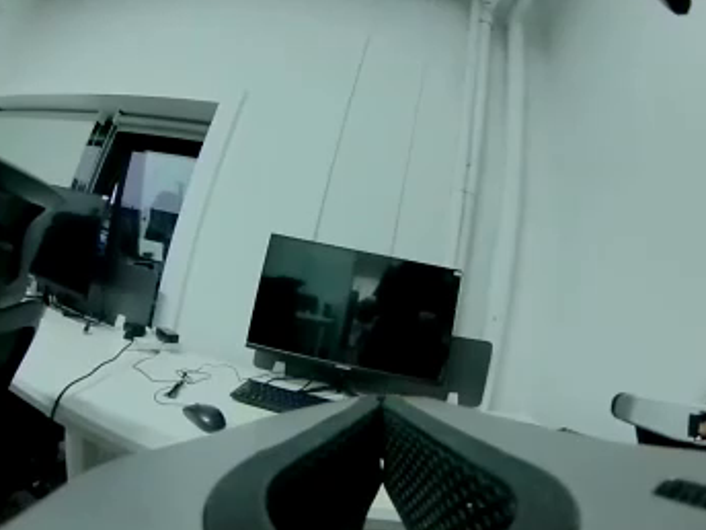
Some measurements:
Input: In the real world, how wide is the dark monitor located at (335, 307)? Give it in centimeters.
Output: 35.4 centimeters
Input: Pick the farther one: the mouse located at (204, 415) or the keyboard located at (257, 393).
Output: the keyboard
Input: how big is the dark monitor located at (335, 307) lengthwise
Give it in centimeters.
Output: 61.9 centimeters
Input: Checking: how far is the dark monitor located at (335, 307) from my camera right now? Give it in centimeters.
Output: 92.8 centimeters
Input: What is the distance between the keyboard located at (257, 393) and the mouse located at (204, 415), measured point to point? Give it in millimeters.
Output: 234 millimeters
